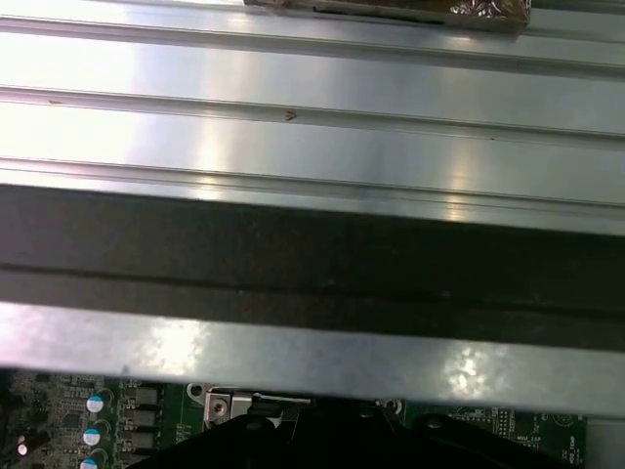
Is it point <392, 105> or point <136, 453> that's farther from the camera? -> Point <392, 105> is further.
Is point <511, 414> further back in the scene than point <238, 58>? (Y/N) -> N
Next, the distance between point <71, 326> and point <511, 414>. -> roughly 20.5 cm
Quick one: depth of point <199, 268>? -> I'd say 3.8 cm.
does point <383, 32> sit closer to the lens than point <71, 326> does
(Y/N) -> N
